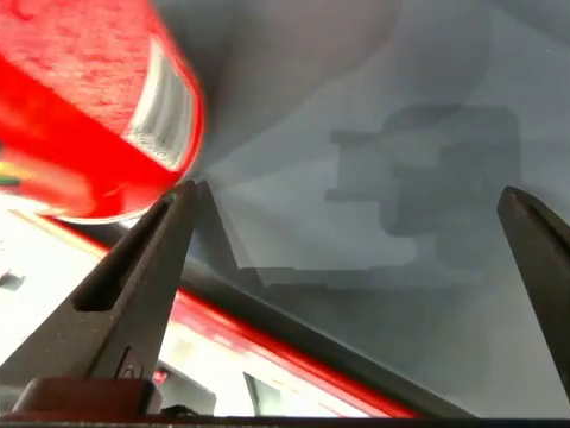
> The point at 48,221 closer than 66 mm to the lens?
No
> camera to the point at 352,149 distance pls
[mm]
143 mm
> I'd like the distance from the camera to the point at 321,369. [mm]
131 mm
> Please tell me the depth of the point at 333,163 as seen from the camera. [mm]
142 mm
